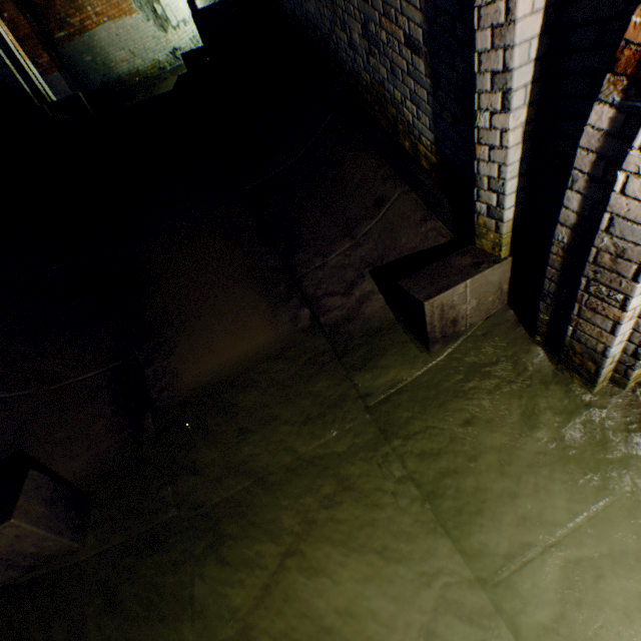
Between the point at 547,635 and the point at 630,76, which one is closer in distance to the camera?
the point at 630,76

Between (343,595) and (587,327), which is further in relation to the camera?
(343,595)

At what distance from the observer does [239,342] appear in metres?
3.05

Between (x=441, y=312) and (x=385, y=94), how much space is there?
2.14 m

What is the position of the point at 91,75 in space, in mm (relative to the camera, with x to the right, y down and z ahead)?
(-8067, -8632, 11297)

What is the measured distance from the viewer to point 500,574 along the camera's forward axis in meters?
1.64

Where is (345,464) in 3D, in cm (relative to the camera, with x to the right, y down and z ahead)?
(19, 109, 242)

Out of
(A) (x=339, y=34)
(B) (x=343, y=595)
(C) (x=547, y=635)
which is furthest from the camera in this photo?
(A) (x=339, y=34)

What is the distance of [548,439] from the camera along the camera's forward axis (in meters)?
1.94

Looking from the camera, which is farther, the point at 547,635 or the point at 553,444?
the point at 553,444

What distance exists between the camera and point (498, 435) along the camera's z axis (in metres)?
2.08

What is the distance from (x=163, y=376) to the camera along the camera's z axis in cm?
298

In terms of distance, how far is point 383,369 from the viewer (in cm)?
269

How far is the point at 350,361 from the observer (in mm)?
2758

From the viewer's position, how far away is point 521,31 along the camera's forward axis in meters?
1.49

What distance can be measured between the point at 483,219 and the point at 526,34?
0.99 m

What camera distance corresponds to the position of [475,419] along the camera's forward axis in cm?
221

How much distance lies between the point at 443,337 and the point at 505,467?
92cm

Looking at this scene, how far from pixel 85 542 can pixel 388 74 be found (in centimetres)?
428

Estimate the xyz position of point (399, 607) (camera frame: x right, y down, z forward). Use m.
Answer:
(0.43, 1.57, 1.75)

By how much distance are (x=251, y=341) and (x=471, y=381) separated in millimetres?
1910

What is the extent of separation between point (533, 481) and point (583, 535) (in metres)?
0.30

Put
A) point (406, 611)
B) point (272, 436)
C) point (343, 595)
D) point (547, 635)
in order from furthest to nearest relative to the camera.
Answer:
point (272, 436) → point (343, 595) → point (406, 611) → point (547, 635)
